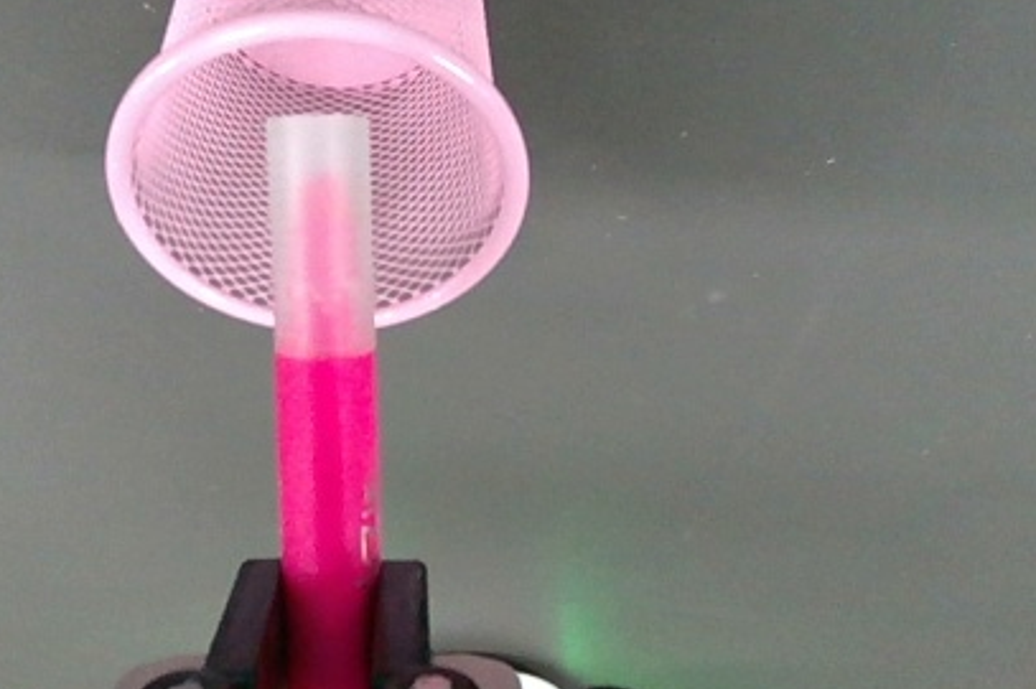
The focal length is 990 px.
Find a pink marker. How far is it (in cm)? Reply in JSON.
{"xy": [327, 430], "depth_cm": 14.2}
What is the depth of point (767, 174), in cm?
33.4
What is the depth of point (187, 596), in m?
0.572
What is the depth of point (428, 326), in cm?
39.4
